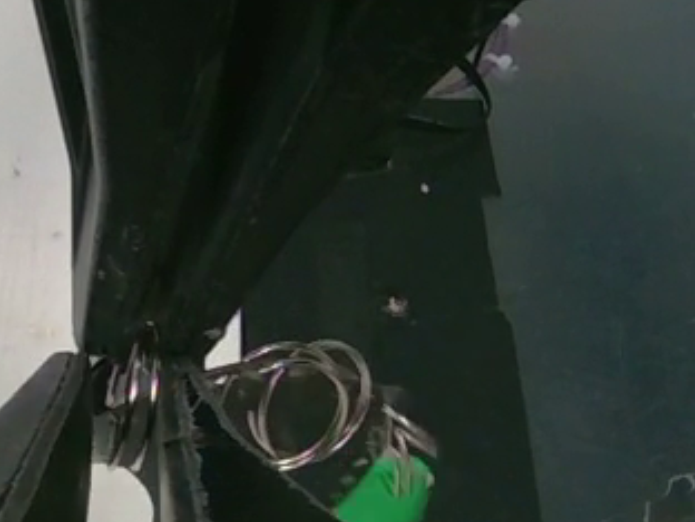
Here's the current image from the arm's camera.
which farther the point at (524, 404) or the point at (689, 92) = the point at (689, 92)
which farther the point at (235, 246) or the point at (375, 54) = the point at (235, 246)
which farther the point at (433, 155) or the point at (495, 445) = the point at (433, 155)
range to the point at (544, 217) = 21.2 inches
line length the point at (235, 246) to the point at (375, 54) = 1.4 inches
